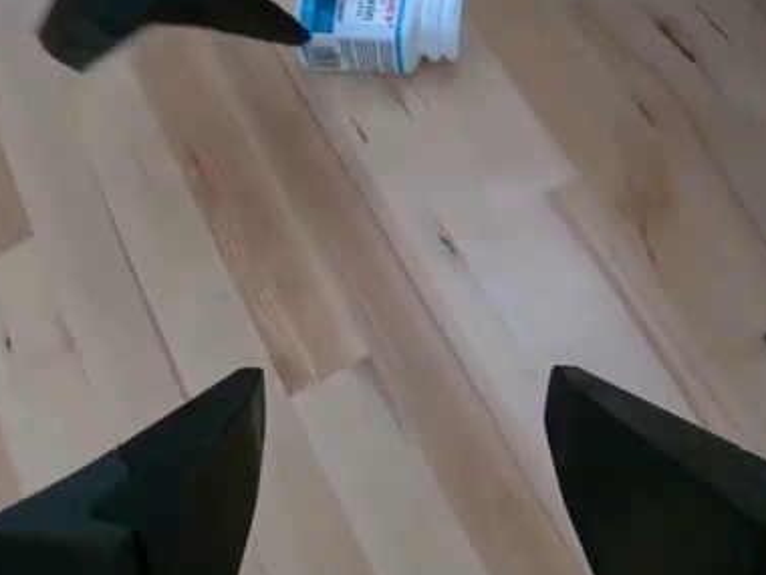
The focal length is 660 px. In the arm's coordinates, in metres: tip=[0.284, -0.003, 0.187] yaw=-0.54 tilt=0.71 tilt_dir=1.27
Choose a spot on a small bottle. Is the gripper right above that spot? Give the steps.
Small bottle: pixel (377, 11)
Where the gripper would land: (463, 471)
Offset right in the image ≈ -0.028 m
Offset up in the image ≈ 0.213 m
Image right, in the arm's axes = (cos(yaw), sin(yaw)) = (cos(-0.54), sin(-0.54)) = (0.858, -0.514)
Image up, in the arm's axes = (-sin(yaw), cos(yaw)) = (0.514, 0.858)
Move = offset right × image right + offset up × image up = -0.028 × (0.858, -0.514) + 0.213 × (0.514, 0.858) = (0.085, 0.197) m
New position = tip + move = (0.284, -0.003) + (0.085, 0.197) = (0.369, 0.194) m
Length of the move = √(0.085² + 0.197²) = 0.215 m
Lined up (within 0.02 m)? 0.215 ≥ 0.02, so no
